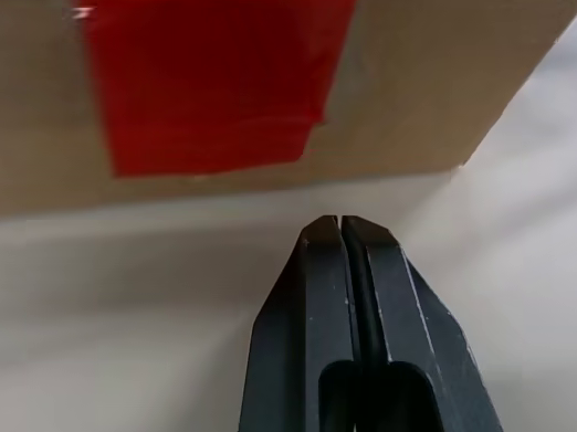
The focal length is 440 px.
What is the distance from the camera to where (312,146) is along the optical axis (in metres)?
0.099

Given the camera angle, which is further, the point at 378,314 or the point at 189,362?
the point at 189,362

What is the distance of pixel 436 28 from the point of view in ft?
0.267

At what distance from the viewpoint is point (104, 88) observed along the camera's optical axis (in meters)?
0.070

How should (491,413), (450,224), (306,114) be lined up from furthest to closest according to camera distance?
(450,224) > (306,114) > (491,413)

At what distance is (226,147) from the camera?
0.276 ft

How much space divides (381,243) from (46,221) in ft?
0.251

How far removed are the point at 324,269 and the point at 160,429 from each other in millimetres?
45

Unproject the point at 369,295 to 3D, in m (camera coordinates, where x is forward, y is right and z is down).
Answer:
(0.067, 0.012, 0.012)

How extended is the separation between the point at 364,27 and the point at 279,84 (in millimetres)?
20

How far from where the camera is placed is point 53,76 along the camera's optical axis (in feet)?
0.237

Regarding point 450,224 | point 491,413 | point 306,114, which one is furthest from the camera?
point 450,224

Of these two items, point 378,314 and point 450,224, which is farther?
point 450,224

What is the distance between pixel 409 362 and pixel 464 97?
68 mm

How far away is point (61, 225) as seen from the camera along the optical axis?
0.102 metres

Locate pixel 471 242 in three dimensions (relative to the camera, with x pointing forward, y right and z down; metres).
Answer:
(0.113, 0.048, 0.007)

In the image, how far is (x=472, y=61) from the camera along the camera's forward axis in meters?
0.091

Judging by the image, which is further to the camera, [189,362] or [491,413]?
[189,362]

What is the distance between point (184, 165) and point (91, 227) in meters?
0.032

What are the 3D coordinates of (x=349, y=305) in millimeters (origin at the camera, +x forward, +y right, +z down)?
(65, 9, 13)

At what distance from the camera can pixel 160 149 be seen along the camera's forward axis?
8.2 centimetres

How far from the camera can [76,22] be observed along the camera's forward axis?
0.064 meters

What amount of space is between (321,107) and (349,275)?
33mm
